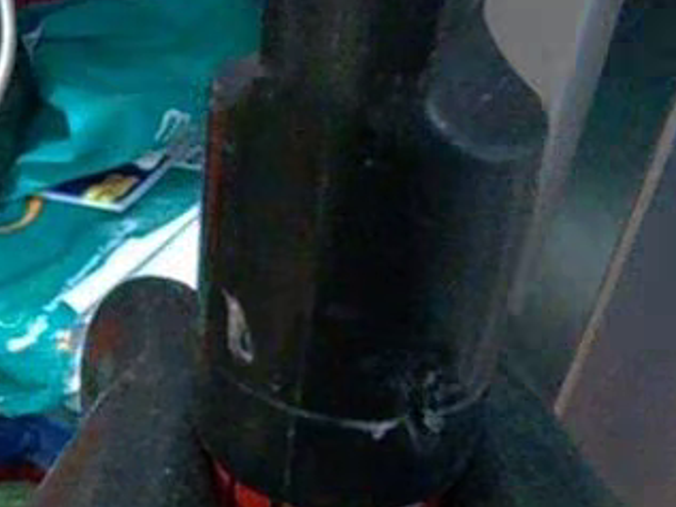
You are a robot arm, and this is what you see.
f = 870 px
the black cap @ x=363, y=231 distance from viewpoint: 5.7cm
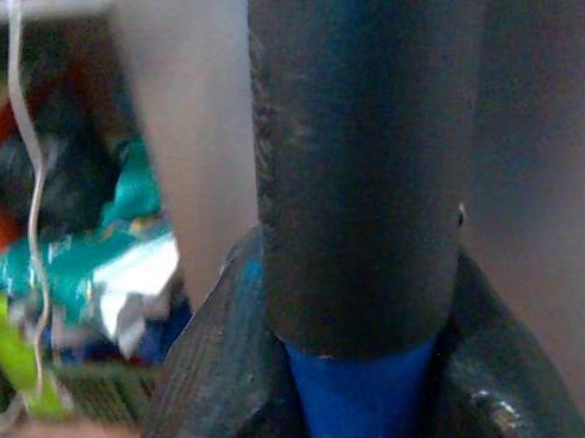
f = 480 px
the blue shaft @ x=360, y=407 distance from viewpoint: 6.0cm
